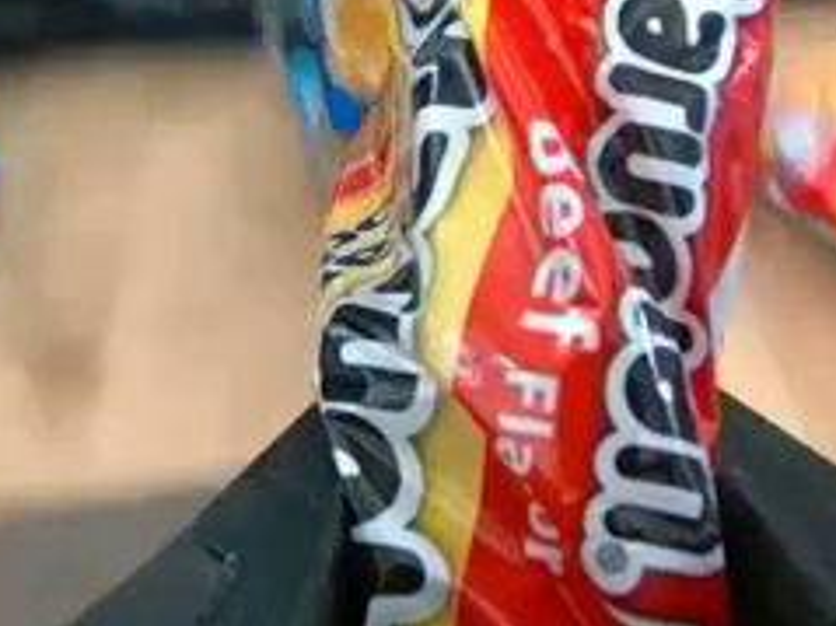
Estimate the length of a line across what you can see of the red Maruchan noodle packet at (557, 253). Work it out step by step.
Actual size ≈ 3.2 cm
Opposite edges: (328, 243), (726, 262)
Size in pixels = √((726 - 328)² + (262 - 243)²) = 398 px
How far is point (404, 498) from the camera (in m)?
0.08
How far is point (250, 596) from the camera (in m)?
0.07
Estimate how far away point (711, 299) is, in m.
0.08
